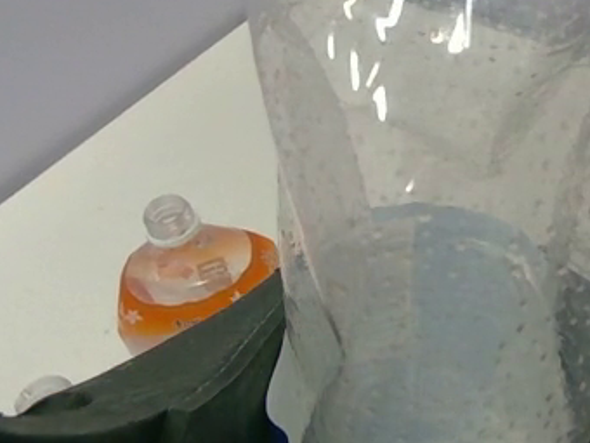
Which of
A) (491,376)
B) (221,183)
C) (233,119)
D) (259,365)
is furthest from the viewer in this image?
(233,119)

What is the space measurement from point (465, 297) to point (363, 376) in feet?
0.038

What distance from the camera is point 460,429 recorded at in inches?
2.58

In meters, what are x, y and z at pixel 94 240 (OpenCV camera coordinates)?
(-0.176, 0.016, 0.743)

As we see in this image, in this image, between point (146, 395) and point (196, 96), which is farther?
point (196, 96)

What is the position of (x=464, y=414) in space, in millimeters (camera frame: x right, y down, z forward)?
(15, 17, 65)

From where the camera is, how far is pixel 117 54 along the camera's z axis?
2.761ft

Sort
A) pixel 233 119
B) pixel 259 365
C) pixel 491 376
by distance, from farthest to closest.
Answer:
1. pixel 233 119
2. pixel 259 365
3. pixel 491 376

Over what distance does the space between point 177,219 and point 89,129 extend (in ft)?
1.391

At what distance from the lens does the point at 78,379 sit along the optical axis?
643 mm

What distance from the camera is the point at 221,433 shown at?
0.269 ft

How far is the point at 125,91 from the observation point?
2.856 feet

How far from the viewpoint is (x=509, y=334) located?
6.5cm

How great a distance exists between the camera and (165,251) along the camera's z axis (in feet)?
1.588

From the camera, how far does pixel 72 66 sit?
808 millimetres

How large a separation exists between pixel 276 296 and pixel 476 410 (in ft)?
0.178

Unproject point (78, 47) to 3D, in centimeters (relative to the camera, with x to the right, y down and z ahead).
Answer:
(-20.9, -17.4, 80.3)

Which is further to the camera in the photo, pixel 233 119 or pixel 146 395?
pixel 233 119

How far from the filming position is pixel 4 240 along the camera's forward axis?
0.765 m

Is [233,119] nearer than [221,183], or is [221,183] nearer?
[221,183]

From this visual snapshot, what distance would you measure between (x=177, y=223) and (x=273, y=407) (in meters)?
0.376

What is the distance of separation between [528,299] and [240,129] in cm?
76.0
